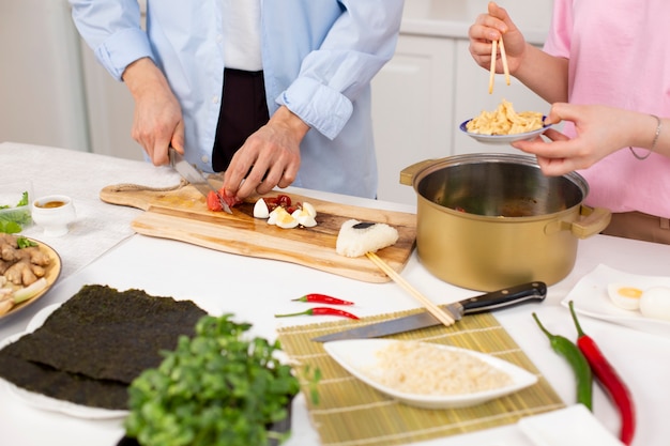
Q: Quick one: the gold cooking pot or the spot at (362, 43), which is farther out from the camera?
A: The spot at (362, 43) sits farther back.
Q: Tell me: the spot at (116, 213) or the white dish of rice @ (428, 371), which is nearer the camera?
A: The white dish of rice @ (428, 371), by the look of it.
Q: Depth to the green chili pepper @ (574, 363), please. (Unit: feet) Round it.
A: About 4 ft.
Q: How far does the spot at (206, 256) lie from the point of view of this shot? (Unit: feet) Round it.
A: The camera is 5 ft from the spot at (206, 256).
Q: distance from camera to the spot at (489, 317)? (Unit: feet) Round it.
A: 4 ft.
